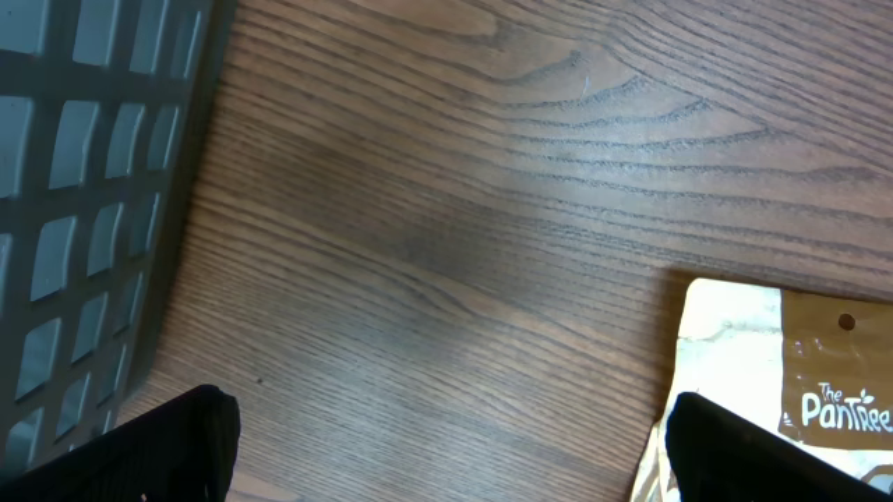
Prompt: how far from the snack bag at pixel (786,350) are the gripper tips right now
In inches, please. Just the number.
Response: 7.1

Prompt: Which way is the grey basket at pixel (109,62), left or right of the gripper jaws?
Response: left

Prompt: If the gripper moves 1.7 in in the direction it points, is it still short of the grey basket, or not?
Response: Yes

